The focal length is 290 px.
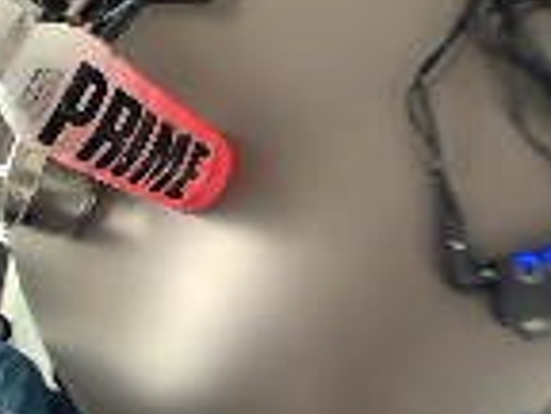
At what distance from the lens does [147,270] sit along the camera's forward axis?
0.225 meters

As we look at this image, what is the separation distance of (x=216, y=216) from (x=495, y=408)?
0.198m

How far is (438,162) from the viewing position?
0.441 feet

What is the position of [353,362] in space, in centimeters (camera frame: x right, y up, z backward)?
(3.6, -8.1, -13.6)

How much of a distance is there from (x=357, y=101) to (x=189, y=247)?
0.152 metres

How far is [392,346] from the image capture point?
12.8 centimetres

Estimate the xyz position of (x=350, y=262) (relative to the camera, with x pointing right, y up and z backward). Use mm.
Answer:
(39, -30, -150)

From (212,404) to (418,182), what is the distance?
0.627 feet

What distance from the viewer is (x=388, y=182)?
0.150 m

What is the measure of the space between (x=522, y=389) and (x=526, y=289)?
5.2cm

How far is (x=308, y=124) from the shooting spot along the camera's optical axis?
0.186 m

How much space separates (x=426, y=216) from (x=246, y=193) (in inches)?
4.52

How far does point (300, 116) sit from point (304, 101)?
12 millimetres

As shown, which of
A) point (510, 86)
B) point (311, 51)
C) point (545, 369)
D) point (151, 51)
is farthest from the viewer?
point (151, 51)

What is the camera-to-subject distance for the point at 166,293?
21.0 centimetres

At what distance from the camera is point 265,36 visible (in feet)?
0.757

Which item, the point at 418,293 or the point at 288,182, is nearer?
the point at 418,293

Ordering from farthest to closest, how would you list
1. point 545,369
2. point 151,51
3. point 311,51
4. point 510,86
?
point 151,51
point 311,51
point 510,86
point 545,369

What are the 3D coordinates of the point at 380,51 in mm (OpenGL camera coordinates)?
(69, 109, -174)

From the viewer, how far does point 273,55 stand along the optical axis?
0.721 feet

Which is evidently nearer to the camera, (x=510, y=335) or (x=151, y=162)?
(x=510, y=335)

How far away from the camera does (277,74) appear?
21.2 centimetres

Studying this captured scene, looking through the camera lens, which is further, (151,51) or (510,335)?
(151,51)
